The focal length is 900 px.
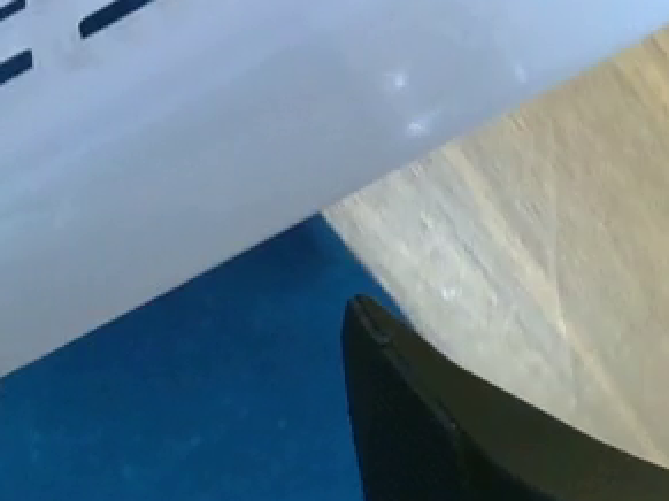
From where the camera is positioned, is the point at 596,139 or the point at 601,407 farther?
the point at 601,407

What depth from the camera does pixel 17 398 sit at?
0.559ft

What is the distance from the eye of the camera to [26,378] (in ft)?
0.556

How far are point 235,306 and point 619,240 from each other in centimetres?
7.7

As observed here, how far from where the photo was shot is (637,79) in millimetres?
175

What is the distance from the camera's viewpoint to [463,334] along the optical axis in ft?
0.613

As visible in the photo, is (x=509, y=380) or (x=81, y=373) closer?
(x=81, y=373)

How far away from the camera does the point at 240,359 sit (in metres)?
0.178

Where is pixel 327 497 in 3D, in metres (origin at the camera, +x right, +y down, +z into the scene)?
(-0.002, 0.052, 0.194)

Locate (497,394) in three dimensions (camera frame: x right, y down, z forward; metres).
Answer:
(0.018, 0.016, 0.105)

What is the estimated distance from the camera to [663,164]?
183 mm

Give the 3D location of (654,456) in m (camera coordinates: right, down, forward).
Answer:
(0.068, 0.045, 0.209)

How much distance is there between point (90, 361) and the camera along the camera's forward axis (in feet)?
0.561

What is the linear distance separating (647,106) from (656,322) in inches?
1.82

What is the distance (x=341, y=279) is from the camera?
176 mm

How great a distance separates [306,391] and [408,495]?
7.5cm

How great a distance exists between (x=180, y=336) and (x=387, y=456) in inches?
2.50

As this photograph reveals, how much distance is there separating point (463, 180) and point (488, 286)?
0.023 metres

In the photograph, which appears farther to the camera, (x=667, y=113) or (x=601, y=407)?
(x=601, y=407)

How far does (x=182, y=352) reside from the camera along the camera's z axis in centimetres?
17.5
